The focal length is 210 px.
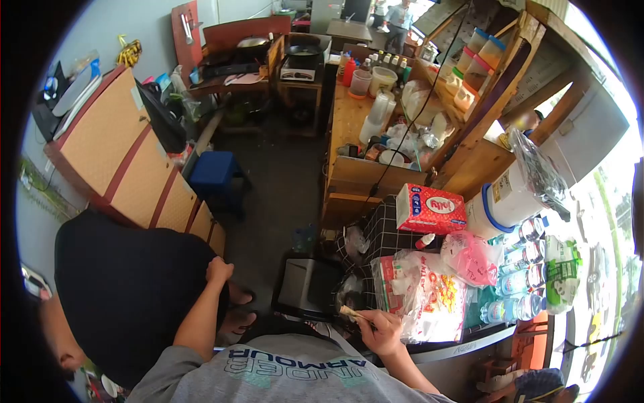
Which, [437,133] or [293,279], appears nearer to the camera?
[437,133]

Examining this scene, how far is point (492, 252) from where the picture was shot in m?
0.410

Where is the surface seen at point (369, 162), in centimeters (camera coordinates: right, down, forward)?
(10.8, -13.4, 59.8)

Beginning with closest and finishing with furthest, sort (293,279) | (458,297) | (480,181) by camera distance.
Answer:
1. (458,297)
2. (480,181)
3. (293,279)

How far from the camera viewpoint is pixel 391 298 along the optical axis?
443 millimetres

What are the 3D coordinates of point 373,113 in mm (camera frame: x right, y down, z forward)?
(190, -443, 878)

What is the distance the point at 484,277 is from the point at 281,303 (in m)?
0.811

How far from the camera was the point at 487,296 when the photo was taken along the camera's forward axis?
456 millimetres

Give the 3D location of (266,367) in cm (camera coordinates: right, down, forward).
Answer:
(-9.4, 22.4, 21.6)

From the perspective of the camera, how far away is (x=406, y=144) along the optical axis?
0.798 metres

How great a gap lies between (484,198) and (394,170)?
0.944 feet

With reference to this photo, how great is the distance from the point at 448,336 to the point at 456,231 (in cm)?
28.3

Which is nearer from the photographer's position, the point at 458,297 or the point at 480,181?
the point at 458,297

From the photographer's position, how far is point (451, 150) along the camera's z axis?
0.476 meters

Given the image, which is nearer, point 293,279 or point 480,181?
point 480,181

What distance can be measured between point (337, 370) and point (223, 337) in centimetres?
132.5

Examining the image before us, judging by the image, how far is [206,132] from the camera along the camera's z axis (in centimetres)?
163.4

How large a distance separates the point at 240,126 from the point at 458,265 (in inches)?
85.01

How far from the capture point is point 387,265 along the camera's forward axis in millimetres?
479

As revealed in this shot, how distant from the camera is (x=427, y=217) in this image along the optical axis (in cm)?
46.3

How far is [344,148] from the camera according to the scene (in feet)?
3.070

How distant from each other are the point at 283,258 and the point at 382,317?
75.2 cm

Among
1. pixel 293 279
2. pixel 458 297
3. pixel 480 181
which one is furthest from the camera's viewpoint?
pixel 293 279
